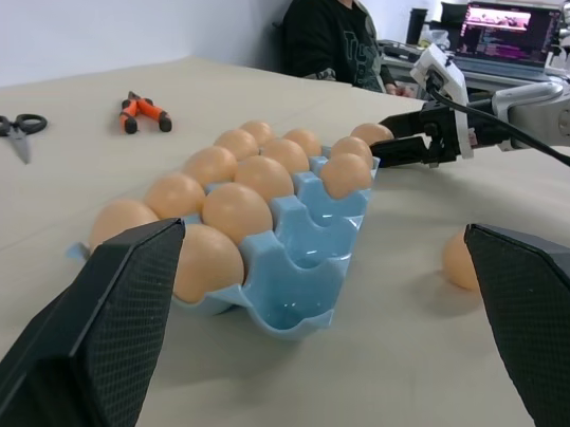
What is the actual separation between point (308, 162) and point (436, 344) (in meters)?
0.174

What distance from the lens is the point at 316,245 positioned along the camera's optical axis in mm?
259

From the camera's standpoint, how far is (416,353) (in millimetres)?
215

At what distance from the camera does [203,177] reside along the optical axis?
0.304 m

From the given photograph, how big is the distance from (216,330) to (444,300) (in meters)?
0.139

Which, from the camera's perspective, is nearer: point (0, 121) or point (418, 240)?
point (418, 240)

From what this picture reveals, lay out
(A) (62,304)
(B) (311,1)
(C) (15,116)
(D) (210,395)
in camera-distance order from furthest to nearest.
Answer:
(B) (311,1)
(C) (15,116)
(D) (210,395)
(A) (62,304)

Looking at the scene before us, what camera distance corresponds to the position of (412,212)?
0.364 metres

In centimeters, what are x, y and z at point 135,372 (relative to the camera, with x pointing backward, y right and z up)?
(-7.5, -2.6, -2.8)

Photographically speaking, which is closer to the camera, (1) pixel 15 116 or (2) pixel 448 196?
(2) pixel 448 196

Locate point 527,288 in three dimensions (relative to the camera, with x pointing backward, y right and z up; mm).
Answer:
(-76, 45, -14)

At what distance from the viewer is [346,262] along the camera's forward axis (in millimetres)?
217

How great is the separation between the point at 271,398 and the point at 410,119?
0.336 metres

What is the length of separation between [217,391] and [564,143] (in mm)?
364

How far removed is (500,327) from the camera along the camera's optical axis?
0.282 feet

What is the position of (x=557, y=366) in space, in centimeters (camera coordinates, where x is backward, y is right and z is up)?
(-6.8, 4.5, -2.6)

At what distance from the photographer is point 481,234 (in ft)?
0.317

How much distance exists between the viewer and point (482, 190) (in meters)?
0.415

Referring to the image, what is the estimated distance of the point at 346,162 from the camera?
0.324 metres

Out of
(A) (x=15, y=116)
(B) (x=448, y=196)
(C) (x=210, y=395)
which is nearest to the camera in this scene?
(C) (x=210, y=395)

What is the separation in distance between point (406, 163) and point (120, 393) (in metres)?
0.411

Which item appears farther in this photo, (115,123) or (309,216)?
(115,123)

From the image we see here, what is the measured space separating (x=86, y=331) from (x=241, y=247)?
17.2cm
